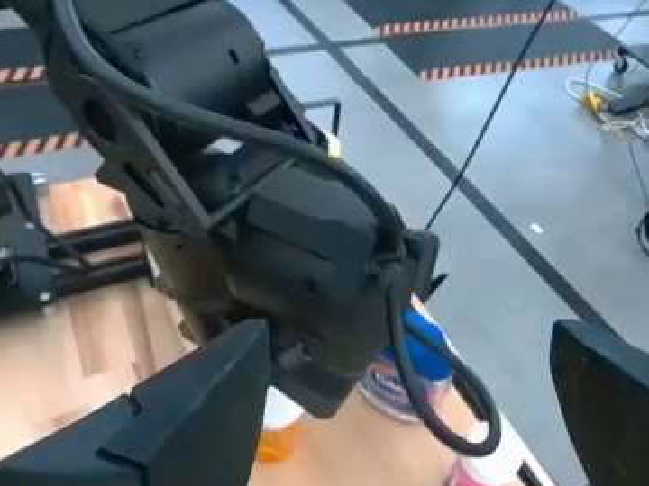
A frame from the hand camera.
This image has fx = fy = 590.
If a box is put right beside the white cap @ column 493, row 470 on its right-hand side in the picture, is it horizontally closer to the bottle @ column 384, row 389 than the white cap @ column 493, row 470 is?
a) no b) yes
a
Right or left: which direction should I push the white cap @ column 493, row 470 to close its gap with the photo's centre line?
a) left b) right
a
